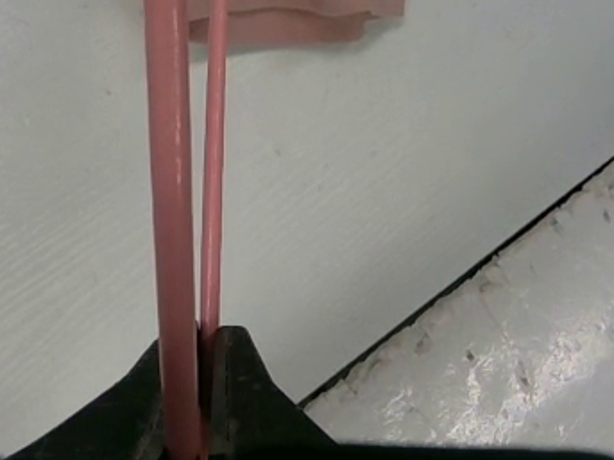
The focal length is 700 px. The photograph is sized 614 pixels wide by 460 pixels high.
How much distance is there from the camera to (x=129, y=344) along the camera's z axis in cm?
31.2

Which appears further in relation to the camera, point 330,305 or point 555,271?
point 555,271

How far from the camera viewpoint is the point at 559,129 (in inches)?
15.34

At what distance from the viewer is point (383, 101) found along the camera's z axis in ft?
1.16

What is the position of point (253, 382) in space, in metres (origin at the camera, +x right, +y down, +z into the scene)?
(-0.008, 0.023, 0.106)

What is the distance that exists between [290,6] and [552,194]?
177 millimetres

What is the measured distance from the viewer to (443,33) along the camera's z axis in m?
0.36

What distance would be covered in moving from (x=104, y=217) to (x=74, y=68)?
0.07 metres

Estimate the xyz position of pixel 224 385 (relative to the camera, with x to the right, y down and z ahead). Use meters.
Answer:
(-0.013, 0.024, 0.105)

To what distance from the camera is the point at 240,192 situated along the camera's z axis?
32.9cm

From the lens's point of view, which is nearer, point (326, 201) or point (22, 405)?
point (22, 405)

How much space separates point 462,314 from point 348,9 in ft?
0.54

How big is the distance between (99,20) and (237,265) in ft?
0.42

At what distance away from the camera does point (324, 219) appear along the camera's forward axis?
0.34 meters

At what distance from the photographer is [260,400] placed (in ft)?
0.32

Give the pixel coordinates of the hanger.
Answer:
(172, 86)

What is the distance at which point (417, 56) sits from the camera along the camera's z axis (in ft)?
1.18

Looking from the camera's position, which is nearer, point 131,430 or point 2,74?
point 131,430
